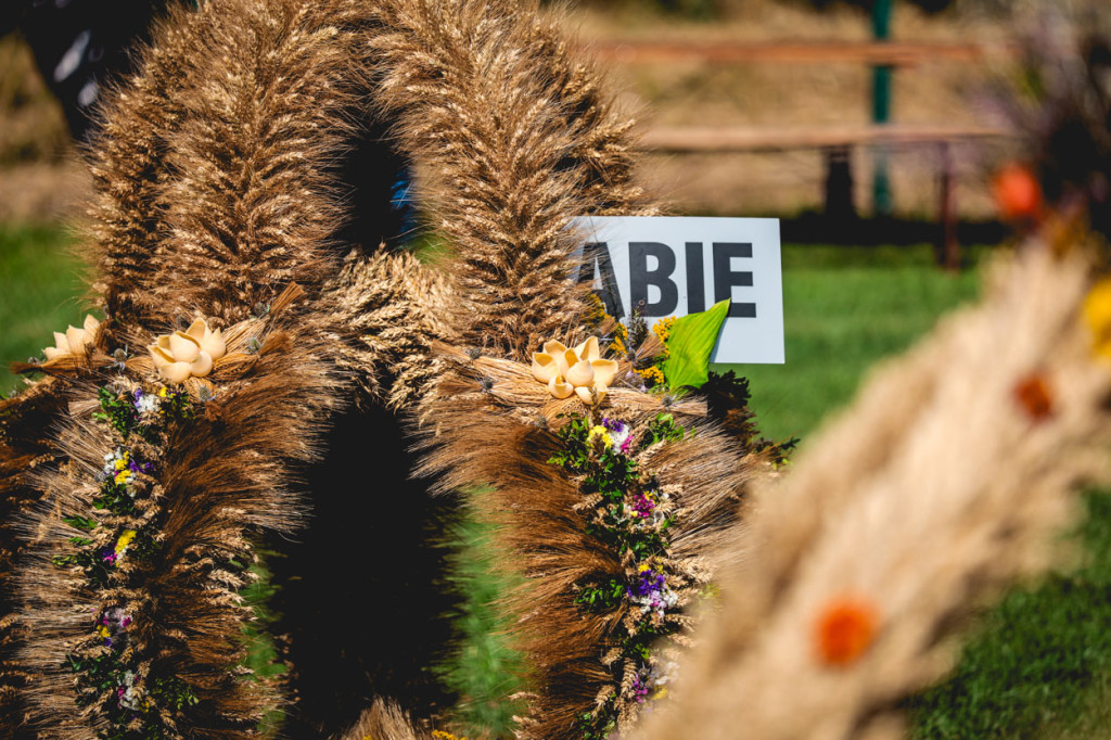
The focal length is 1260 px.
From the viewpoint of this photo, the floral garland @ <124, 565> is 1.48 m away.
